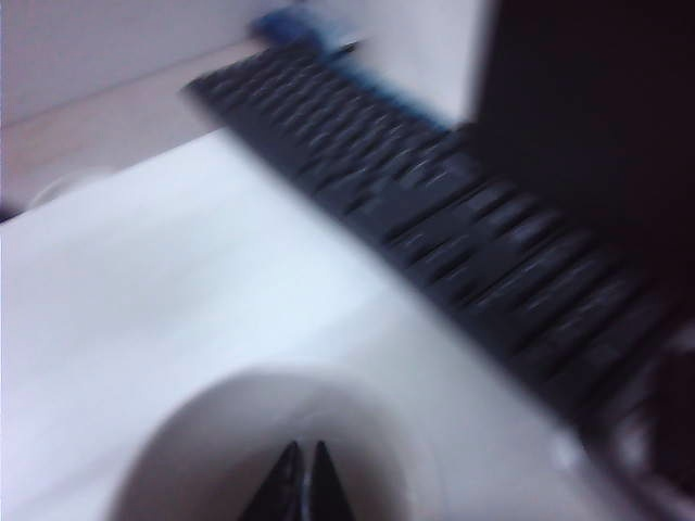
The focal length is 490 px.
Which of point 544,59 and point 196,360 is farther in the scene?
point 196,360

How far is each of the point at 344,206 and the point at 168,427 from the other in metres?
0.23

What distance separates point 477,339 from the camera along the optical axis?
27.1 cm

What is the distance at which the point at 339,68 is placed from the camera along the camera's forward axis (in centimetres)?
48.7

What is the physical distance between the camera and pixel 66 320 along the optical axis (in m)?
0.33

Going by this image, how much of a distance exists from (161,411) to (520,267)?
224 millimetres

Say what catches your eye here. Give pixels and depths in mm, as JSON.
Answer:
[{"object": "keyboard", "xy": [434, 228], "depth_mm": 324}]

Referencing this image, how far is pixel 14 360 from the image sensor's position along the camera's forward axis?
0.31 m

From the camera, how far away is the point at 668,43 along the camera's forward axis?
0.17 meters

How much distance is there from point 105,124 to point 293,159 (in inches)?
11.94

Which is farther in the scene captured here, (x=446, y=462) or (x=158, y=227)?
(x=158, y=227)

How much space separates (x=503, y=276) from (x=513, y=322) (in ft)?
0.11

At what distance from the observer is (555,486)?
239 mm

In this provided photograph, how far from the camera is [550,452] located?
0.821ft

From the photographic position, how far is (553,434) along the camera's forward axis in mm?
255

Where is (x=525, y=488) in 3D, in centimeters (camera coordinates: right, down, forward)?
(8.3, 11.1, 24.0)

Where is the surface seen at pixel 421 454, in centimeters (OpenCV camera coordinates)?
(3.5, 10.0, 25.4)

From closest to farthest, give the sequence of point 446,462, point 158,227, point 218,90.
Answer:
1. point 446,462
2. point 158,227
3. point 218,90
